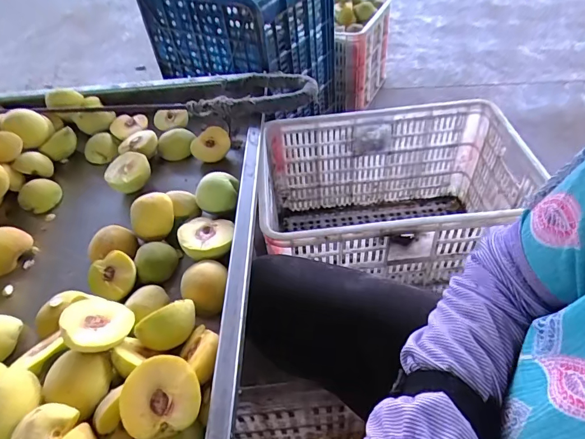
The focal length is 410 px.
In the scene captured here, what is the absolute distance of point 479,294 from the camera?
0.313 metres

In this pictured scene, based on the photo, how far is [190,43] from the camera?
2.908 feet

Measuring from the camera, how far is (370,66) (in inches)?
45.42

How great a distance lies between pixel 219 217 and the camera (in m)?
0.551

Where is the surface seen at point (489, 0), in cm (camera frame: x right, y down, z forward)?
(74.2, -82.4, 154.6)

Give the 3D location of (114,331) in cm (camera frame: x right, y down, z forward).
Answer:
(-16.9, 10.6, 39.0)

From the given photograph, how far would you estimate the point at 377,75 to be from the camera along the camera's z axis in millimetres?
1239

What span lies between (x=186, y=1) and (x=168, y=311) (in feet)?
2.211

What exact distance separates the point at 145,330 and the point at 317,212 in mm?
676

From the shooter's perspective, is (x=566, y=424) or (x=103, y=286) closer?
(x=566, y=424)

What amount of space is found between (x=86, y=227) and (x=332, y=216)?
1.966 feet

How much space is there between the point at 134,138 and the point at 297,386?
0.450m

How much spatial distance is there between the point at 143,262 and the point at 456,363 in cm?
36.5

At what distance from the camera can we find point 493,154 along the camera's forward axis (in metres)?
0.850

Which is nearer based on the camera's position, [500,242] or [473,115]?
[500,242]

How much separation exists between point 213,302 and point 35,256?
27.8 centimetres

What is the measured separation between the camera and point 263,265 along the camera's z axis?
1.623ft

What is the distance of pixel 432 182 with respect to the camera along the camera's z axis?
1.013m

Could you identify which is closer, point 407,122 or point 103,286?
point 103,286

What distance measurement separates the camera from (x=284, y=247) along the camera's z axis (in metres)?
0.694

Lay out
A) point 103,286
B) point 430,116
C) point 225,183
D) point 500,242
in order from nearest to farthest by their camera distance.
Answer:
point 500,242 < point 103,286 < point 225,183 < point 430,116

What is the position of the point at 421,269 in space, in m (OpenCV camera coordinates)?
(0.243, 0.094, 0.771)

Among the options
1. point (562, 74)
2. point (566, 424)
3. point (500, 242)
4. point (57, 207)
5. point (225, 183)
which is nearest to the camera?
point (566, 424)
